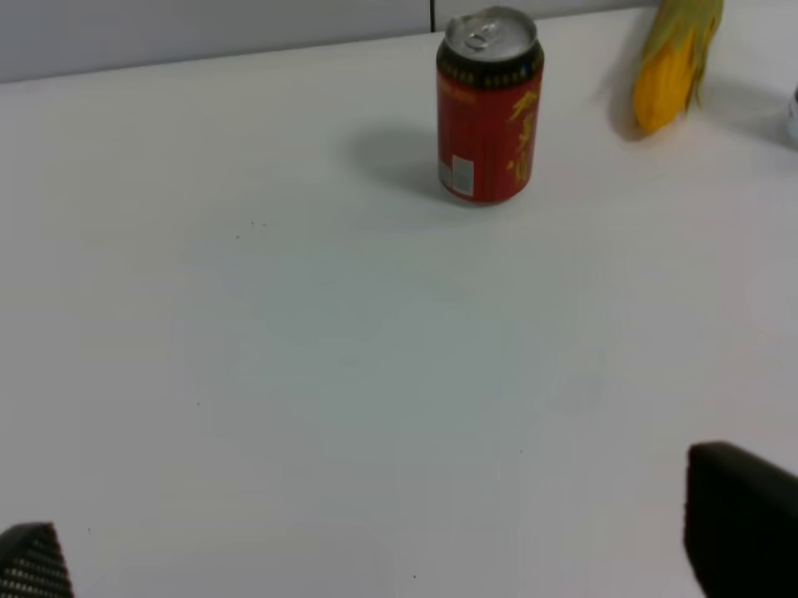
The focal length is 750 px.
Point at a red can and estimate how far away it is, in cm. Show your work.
Pixel: (488, 106)
Edge pixels: (437, 105), (539, 105)
Size in the image = 539 - 437 = 102 px
True size ~ 6.1 cm
Depth = focal length * true size / size in the image = 750 * 6.1 / 102 = 44.9 cm
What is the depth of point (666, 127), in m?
0.552
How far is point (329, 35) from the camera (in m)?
0.630
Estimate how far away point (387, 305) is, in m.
0.455
